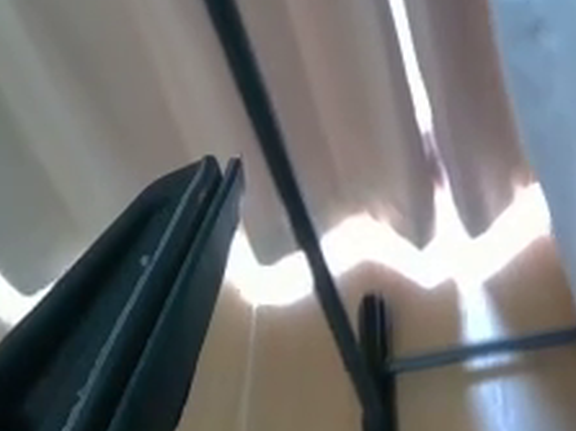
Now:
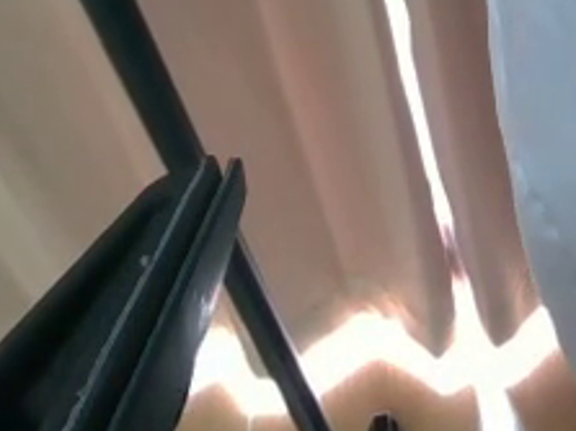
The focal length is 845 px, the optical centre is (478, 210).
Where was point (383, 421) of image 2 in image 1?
[371, 300]
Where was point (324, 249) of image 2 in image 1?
[320, 150]
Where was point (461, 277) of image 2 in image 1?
[441, 180]
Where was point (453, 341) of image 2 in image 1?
[434, 236]
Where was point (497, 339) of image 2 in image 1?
[473, 231]
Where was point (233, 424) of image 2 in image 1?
[241, 313]
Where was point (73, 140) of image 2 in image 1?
[109, 43]
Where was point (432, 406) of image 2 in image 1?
[415, 287]
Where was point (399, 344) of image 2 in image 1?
[386, 241]
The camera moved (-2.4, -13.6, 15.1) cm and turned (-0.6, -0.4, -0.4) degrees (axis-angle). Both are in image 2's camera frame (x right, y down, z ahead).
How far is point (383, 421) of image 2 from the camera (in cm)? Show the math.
Same point in image 1: (371, 300)
Lens distortion: small
Without the rotation = (371, 300) rotated by (0.6, 0.4, 0.4) degrees = (377, 290)
Disparity in y = 290 - 421 = -131 px
Pixels from centre = 290 - 210 = 80 px
Depth = (focal length × move down - pixels from centre × move ahead) / disparity = (845 × (-13.6) - 80 × 15.1) / (-131) = (-11492 - 1208) / (-131) = -12700 / (-131) = 96.9 cm
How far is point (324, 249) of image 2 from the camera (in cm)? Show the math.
Same point in image 1: (320, 150)
Lens distortion: small
Without the rotation = (320, 150) rotated by (0.6, 0.4, 0.4) degrees = (326, 140)
Disparity in y = 140 - 249 = -109 px
Pixels from centre = 140 - 210 = -70 px
Depth = (focal length × move down - pixels from centre × move ahead) / disparity = (845 × (-13.6) - (-70) × 15.1) / (-109) = (-11492 - (-1057)) / (-109) = -10435 / (-109) = 95.7 cm
